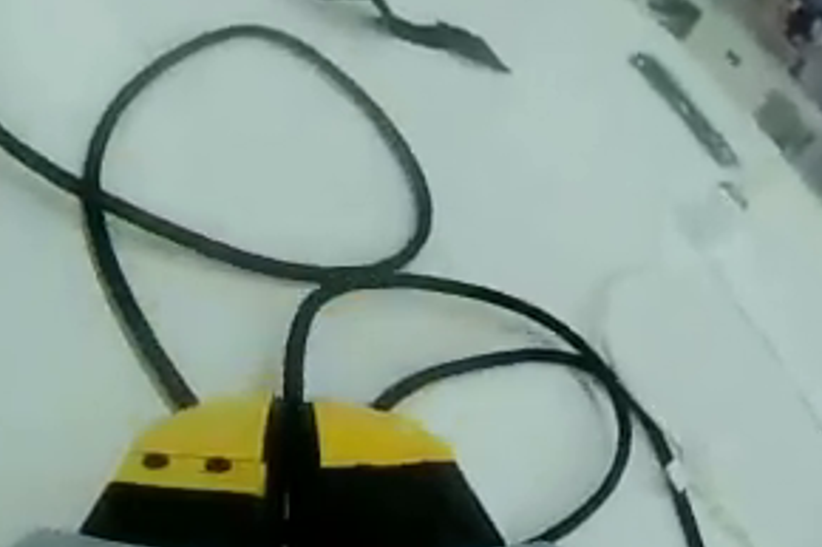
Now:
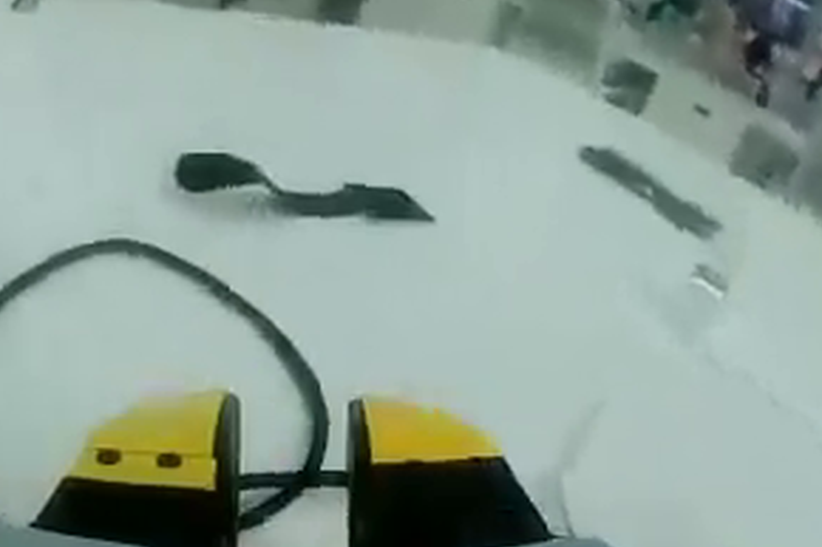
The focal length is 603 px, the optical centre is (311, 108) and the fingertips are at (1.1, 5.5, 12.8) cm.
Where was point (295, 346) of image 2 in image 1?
[407, 143]
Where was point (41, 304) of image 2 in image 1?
[197, 73]
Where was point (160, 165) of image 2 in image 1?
out of view
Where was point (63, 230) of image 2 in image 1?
[209, 12]
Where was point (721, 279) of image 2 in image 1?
[742, 196]
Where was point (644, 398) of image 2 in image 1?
[660, 280]
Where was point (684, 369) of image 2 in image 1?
[692, 273]
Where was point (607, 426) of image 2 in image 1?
[626, 295]
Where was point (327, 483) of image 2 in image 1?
[415, 285]
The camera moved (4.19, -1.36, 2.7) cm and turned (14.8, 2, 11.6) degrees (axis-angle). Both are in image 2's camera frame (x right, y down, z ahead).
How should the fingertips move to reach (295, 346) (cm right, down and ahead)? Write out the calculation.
In image 1: (407, 143)
Lens distortion: small
Corrected for the turn = (407, 143) rotated by (-14.8, -2, -11.6) degrees = (411, 284)
Parallax in x = 411 - 295 = 116 px
Pixels from centre = 411 - 311 = 100 px
Depth = (focal length · move right - pixels from centre · move ahead) / parallax = (603 · 4.19 - 100 · 2.7) / 116 = (2526.57 - 270) / 116 = 2256.57 / 116 = 19.5 cm
Right of the camera ≈ -0.5 cm
Down from the camera ≈ 8.1 cm
Offset = (right, down, depth) - fingertips = (-0.5, 8.1, 19.5) - (1.1, 5.5, 12.8) = (-1.6, 2.6, 6.7) cm
Would closing now pinch that exact spot? no
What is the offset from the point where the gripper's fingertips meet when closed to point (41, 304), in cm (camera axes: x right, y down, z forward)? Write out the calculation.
In image 1: (197, 73)
Lens distortion: too large to triangulate
Estimated depth ≈ 17.1 cm
Right of the camera ≈ -8.6 cm
Down from the camera ≈ 6.3 cm
Offset = (right, down, depth) - fingertips = (-8.6, 6.3, 17.1) - (1.1, 5.5, 12.8) = (-9.7, 0.8, 4.3) cm
Would closing now pinch that exact spot? no
